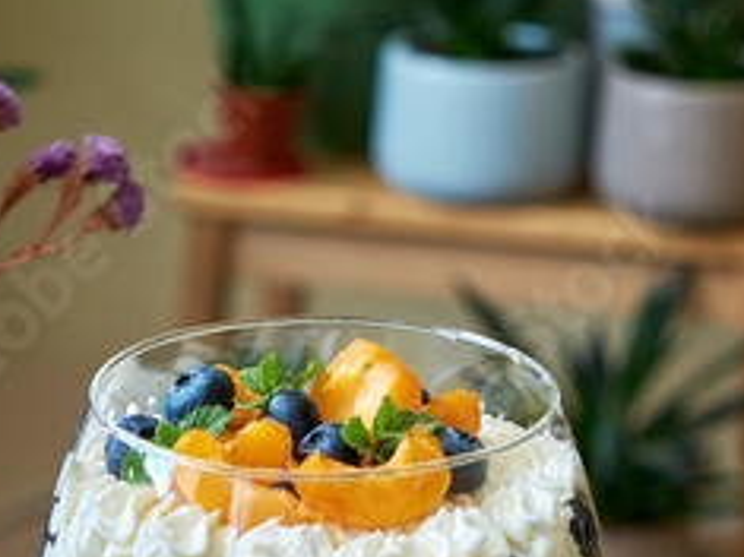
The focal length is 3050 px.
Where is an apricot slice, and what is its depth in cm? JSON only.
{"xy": [378, 485], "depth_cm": 88.8}
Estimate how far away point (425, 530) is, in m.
0.90
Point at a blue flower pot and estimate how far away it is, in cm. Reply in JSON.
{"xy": [479, 125], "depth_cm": 178.5}
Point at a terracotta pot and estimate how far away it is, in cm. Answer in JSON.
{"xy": [251, 137], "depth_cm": 186.8}
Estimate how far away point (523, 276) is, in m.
1.84
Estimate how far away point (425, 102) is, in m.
1.79
